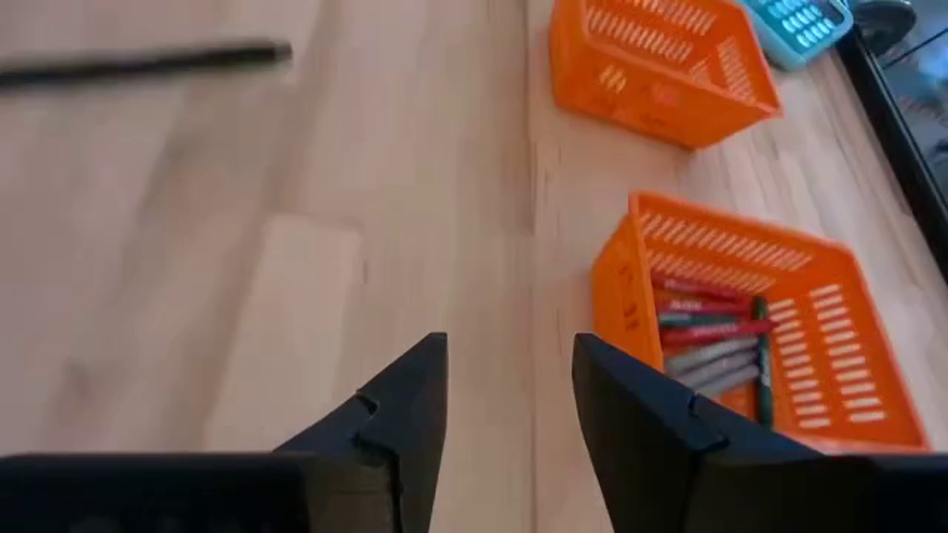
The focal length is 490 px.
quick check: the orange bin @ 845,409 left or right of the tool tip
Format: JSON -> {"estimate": "right"}
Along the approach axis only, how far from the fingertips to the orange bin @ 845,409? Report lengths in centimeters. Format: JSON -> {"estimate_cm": 11.8}
